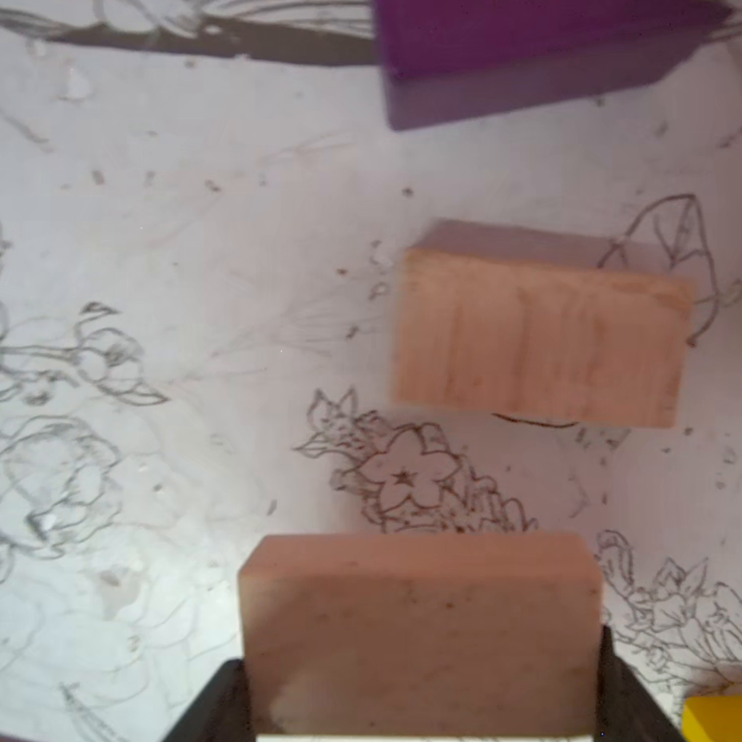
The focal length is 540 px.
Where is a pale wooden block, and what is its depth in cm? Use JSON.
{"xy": [404, 635], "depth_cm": 8.9}
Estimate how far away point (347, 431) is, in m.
0.124
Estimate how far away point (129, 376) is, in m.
0.121
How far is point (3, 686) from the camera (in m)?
0.129
